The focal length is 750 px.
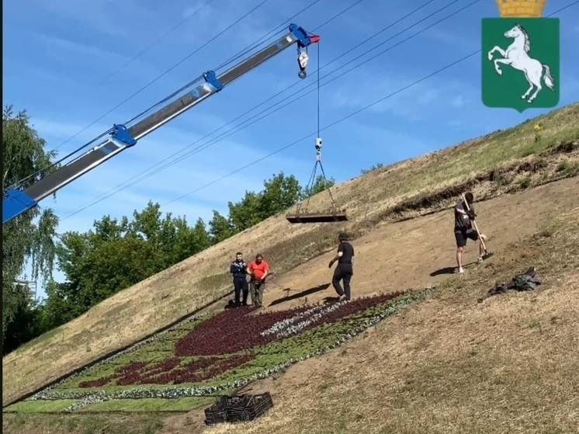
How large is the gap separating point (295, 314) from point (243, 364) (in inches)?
181

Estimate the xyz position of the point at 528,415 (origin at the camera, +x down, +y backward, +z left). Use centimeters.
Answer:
(238, -902, -286)

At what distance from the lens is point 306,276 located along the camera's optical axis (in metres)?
26.2

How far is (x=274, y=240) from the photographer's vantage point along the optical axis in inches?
1582

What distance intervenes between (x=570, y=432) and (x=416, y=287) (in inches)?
436

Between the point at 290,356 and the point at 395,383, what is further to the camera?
the point at 290,356

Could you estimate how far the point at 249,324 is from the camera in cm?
2166

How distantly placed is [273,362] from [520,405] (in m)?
7.02

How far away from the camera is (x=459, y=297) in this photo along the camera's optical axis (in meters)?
15.7

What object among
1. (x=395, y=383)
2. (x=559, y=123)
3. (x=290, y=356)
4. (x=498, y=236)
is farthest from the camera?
(x=559, y=123)

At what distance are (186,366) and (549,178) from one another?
565 inches

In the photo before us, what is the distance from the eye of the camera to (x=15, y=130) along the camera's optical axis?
38.1 metres

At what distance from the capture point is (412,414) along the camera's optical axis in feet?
33.0

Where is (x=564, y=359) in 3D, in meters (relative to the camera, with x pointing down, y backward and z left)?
(1.99, -10.57, -3.85)

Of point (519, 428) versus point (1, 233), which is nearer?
point (1, 233)

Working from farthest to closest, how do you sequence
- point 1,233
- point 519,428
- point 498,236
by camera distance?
point 498,236, point 519,428, point 1,233

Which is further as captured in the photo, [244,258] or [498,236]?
[244,258]

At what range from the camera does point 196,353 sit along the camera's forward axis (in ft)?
64.6

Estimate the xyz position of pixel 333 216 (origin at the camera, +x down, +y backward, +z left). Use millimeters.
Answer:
(-22, -21641, -1258)

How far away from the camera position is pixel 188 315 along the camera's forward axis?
1107 inches

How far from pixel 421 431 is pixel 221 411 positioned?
385cm

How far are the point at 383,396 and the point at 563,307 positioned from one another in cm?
373

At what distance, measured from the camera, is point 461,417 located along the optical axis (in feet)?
31.1
